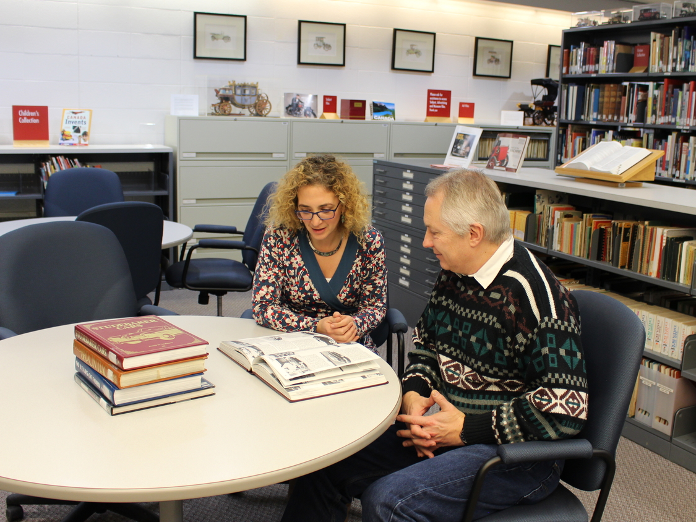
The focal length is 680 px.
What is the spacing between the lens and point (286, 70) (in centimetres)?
624

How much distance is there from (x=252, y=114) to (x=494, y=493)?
4.77 metres

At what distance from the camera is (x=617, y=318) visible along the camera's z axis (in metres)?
1.67

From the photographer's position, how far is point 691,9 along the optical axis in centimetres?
497

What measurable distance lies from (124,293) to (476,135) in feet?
7.44

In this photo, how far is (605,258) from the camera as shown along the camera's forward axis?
3163 millimetres

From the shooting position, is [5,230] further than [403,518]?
Yes

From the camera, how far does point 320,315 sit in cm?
234

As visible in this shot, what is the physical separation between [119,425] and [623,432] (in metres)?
2.45

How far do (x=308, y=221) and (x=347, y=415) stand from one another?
2.77 feet

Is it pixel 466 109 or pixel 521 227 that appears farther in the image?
pixel 466 109

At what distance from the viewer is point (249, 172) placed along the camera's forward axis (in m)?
5.65

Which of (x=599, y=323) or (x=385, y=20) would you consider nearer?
(x=599, y=323)

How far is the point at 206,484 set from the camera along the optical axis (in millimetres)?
1223

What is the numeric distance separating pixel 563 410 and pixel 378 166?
335 centimetres

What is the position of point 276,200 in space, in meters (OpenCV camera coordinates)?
(-0.24, -0.20, 2.27)

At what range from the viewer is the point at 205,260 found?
13.8ft

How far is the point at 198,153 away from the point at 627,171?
11.4 feet

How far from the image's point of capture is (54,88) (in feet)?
18.3

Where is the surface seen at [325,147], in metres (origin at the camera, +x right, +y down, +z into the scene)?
(-0.19, -0.99, 5.90)

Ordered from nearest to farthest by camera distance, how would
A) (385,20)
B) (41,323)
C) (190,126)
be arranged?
(41,323) < (190,126) < (385,20)

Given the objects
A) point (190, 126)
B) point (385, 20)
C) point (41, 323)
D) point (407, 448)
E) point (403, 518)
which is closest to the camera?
point (403, 518)

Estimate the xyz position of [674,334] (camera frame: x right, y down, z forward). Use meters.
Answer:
(1.40, 0.31, 2.82)
